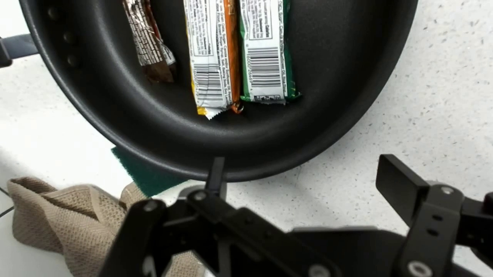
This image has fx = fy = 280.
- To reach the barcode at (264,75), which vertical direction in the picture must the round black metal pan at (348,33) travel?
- Down
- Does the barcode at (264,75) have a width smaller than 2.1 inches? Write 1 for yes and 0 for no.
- 1
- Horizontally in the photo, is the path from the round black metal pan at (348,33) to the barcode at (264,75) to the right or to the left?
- Left
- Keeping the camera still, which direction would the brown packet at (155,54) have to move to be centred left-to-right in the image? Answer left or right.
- Right
